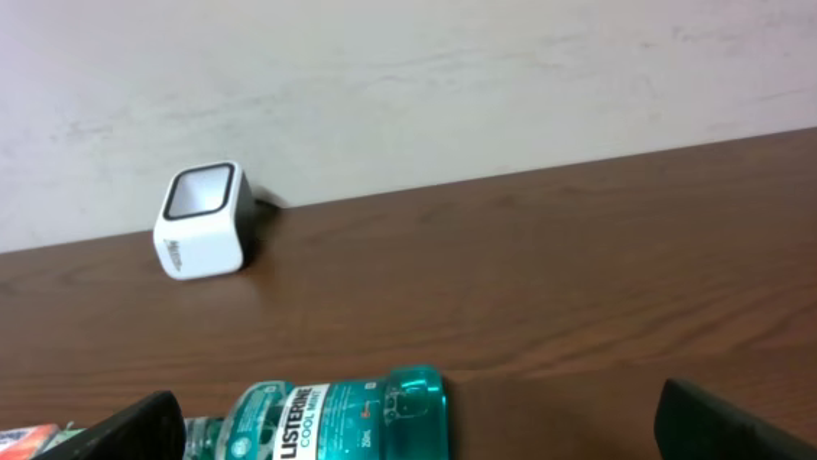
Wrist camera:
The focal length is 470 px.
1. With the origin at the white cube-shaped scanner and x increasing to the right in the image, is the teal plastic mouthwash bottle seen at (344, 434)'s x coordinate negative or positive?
positive
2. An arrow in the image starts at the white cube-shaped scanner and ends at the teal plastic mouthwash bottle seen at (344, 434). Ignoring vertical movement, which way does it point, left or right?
right
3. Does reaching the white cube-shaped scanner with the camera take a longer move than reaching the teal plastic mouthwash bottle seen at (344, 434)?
yes
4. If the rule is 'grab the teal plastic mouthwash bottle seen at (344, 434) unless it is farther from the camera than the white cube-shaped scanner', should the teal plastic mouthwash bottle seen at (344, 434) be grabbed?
yes
